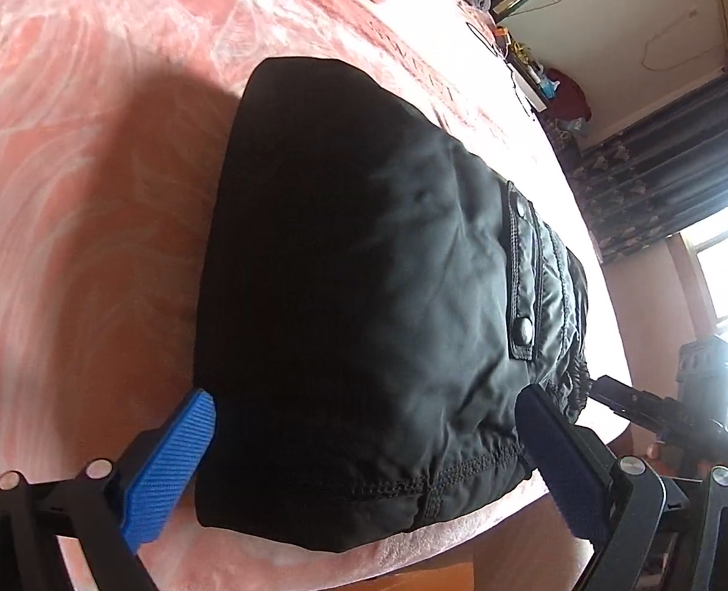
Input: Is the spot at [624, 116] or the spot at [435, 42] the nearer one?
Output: spot at [435, 42]
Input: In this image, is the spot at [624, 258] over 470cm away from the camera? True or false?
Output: False
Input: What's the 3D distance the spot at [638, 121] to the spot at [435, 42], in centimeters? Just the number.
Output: 264.7
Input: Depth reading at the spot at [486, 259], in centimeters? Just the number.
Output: 19.3
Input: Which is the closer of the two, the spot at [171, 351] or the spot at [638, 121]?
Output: spot at [171, 351]
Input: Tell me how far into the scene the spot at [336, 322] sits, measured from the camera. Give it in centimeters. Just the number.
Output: 13.3
